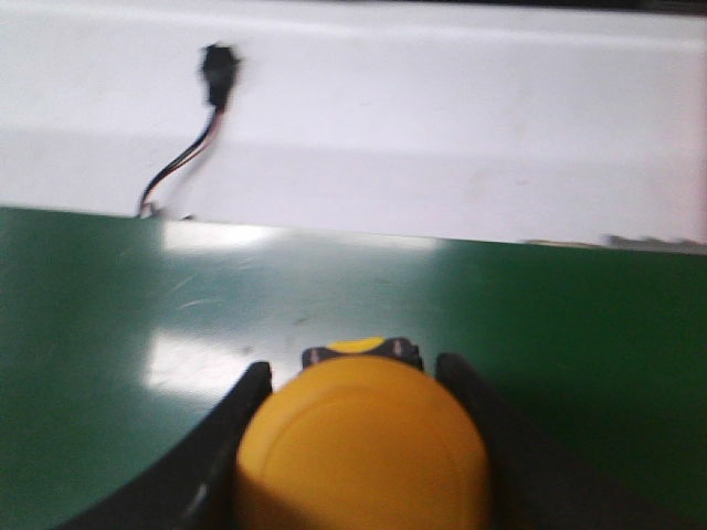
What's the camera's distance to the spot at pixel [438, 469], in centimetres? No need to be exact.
About 8 centimetres.
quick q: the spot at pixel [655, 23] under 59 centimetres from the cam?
Yep.
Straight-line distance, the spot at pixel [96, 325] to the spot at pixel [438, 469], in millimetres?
About 213 millimetres.
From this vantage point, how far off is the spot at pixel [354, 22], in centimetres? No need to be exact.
About 36 centimetres.
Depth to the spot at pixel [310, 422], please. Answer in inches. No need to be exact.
About 3 inches.
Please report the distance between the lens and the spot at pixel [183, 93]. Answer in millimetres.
About 361 millimetres.
